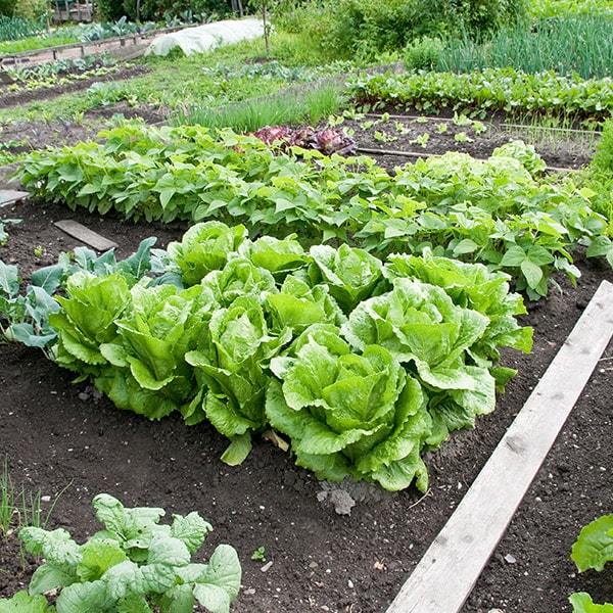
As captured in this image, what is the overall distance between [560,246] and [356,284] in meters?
1.11

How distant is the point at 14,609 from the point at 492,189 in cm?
291

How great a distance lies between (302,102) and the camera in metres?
6.29

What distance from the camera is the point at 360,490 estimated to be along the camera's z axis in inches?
85.6

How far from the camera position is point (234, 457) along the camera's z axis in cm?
227

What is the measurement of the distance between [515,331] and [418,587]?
1.06 meters

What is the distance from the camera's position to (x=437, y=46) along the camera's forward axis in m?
8.16

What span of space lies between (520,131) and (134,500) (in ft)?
16.1

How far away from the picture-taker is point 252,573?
1.94 metres

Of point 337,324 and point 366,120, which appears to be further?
point 366,120

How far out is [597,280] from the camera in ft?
11.3

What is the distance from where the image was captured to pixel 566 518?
2141mm

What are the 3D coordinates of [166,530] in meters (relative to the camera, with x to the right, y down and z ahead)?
(-0.33, 0.52, 1.59)

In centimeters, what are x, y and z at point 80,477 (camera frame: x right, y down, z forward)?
(-76, 57, 227)

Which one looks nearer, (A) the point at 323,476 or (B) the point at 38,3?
(A) the point at 323,476

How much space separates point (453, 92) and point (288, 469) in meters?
5.39

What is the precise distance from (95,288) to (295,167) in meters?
1.82

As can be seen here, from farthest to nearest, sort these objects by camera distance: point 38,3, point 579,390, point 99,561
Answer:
1. point 38,3
2. point 579,390
3. point 99,561

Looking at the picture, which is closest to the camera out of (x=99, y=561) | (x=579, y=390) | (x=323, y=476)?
(x=99, y=561)

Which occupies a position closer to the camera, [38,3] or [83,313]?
[83,313]

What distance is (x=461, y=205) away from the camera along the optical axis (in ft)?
10.9

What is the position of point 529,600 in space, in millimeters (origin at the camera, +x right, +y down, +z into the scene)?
(621, 817, 1889)

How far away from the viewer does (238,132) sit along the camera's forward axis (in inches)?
213
